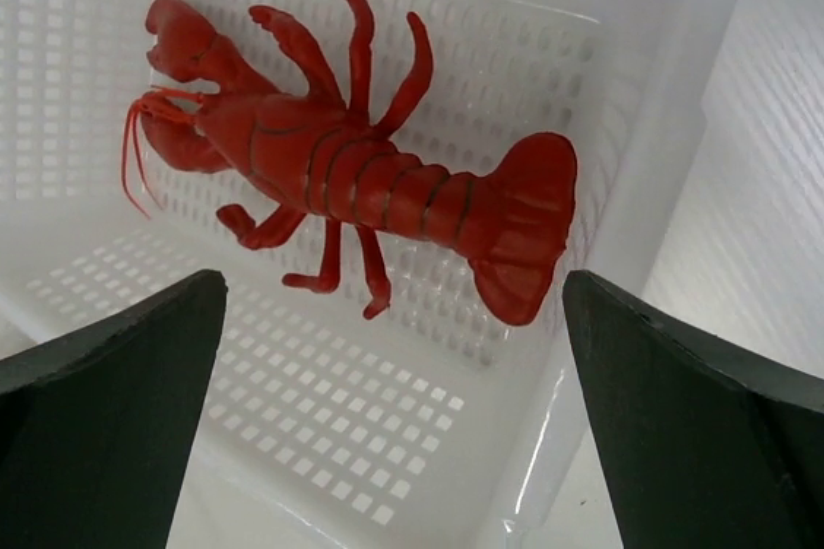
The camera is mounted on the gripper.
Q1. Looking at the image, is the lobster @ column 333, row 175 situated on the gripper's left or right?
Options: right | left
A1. left

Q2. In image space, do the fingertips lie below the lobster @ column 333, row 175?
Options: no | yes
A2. yes

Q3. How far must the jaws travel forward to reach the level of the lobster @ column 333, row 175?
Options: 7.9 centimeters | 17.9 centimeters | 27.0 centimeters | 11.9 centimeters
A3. 7.9 centimeters

